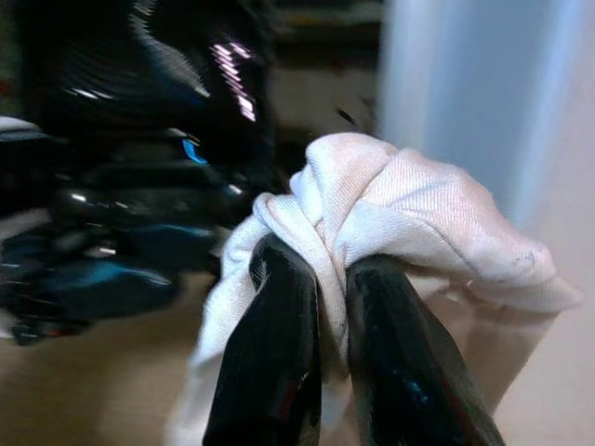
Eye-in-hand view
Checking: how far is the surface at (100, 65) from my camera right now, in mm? 608
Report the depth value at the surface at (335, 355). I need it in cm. 8.0
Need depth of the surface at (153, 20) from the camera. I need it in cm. 60.1
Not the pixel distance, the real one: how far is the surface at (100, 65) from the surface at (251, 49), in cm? 24.9
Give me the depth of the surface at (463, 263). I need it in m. 0.086
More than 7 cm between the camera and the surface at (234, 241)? yes
